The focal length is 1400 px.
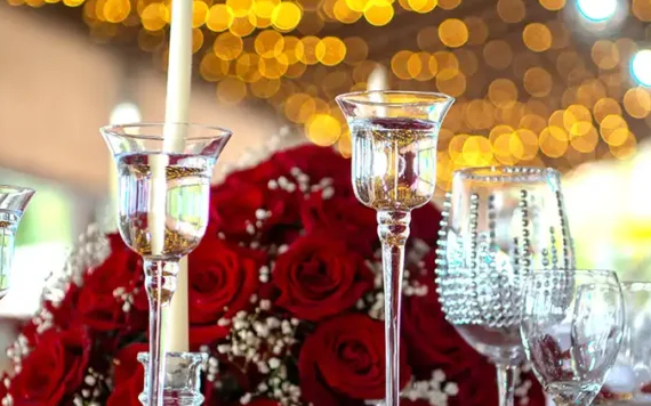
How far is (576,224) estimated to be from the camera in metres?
18.4

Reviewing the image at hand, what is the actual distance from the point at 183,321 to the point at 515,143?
1204cm

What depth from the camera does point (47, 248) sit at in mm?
8669

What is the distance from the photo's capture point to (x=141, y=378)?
1.08 meters

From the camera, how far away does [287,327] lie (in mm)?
1149

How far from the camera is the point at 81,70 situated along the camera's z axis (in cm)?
829

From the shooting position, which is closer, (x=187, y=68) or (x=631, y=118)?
(x=187, y=68)

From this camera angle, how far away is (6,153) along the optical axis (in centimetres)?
740

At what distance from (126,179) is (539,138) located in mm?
12008

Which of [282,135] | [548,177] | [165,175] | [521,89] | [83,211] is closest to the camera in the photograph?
[165,175]

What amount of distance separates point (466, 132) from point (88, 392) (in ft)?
38.5

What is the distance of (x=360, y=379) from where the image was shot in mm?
1125

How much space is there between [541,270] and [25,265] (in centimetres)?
888

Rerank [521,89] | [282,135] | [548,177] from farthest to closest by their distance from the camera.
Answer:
[521,89] > [282,135] > [548,177]

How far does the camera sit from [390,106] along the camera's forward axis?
0.96m

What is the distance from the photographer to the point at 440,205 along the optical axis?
4.93 ft

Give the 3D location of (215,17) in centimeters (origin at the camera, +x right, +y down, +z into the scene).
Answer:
(-62, -104, 790)

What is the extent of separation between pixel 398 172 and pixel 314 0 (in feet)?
23.1

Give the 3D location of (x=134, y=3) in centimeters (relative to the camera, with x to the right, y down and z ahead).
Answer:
(-102, -107, 756)

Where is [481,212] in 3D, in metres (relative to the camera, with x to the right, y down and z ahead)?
(0.12, 0.01, 1.09)

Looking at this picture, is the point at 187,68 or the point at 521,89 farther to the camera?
the point at 521,89

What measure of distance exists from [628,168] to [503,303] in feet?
57.0
